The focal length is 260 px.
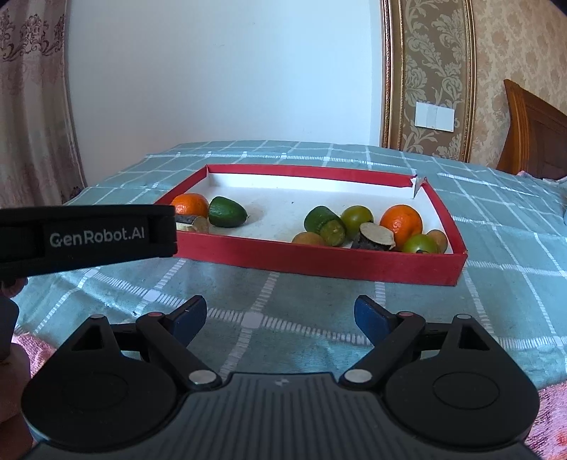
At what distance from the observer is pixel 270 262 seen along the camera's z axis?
21.7 centimetres

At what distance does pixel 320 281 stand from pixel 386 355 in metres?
0.147

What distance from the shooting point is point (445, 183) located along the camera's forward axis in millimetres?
419

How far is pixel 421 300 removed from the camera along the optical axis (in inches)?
7.31

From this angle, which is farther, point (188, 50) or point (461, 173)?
point (188, 50)

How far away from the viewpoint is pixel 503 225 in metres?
0.285

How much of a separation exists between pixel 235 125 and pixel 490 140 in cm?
107.2

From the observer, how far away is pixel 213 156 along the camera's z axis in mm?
569

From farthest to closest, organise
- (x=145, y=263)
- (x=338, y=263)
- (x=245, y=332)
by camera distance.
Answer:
(x=145, y=263) > (x=338, y=263) > (x=245, y=332)

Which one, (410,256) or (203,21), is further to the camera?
(203,21)

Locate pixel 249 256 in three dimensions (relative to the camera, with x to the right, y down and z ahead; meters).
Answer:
(-0.026, 0.017, 0.218)

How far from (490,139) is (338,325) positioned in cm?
118.8

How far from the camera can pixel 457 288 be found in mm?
192

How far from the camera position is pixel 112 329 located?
7.4cm

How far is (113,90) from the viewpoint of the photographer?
755mm

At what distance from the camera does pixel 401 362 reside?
2.60 inches

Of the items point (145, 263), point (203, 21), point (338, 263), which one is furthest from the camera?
point (203, 21)

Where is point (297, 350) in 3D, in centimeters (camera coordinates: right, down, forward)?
(1.0, 7.2, 15.5)

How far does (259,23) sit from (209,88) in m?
0.294

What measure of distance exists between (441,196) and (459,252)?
0.690 feet

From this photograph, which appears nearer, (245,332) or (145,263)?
(245,332)

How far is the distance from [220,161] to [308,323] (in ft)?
1.452

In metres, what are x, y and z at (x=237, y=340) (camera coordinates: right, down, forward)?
(-0.028, 0.068, 0.163)
